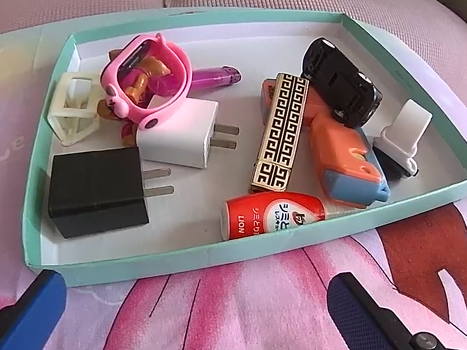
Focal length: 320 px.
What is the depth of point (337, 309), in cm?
9.7
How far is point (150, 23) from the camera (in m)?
0.272
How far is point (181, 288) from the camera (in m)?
0.152
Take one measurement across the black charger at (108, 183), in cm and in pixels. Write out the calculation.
Physical span ≈ 4.4 cm
Opposite edges: (104, 150), (114, 230)
Span in pixels = sqrt((114 - 104)^2 + (230 - 150)^2) = 81 px
